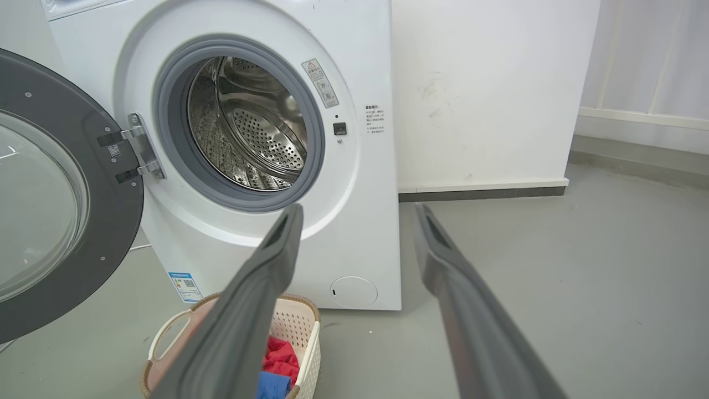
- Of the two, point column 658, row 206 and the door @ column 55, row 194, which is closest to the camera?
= door @ column 55, row 194
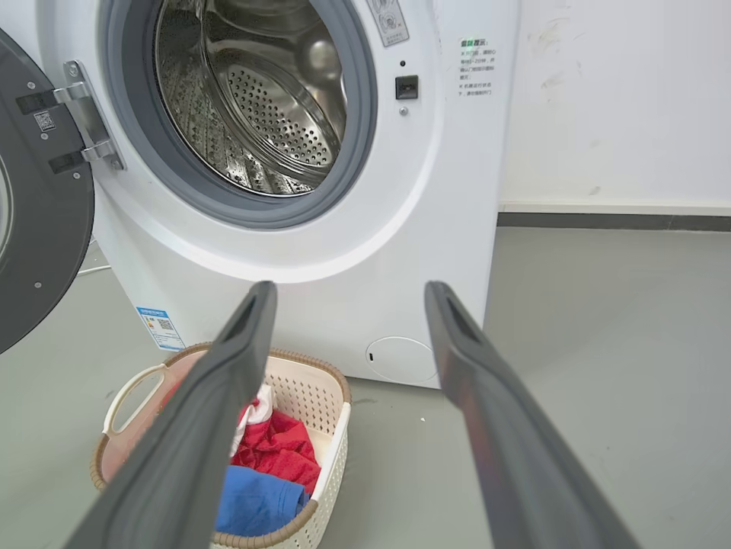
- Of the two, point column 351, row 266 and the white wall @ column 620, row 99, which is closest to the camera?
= point column 351, row 266
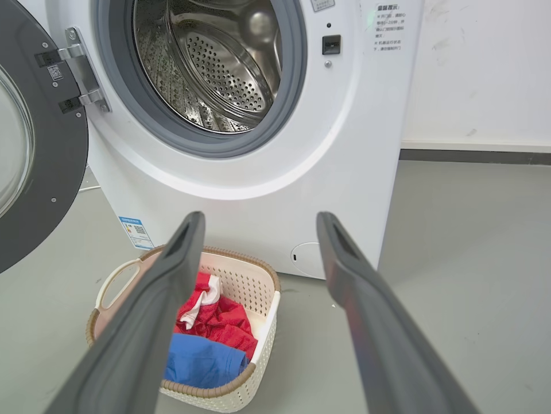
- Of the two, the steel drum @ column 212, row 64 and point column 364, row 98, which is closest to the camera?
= point column 364, row 98
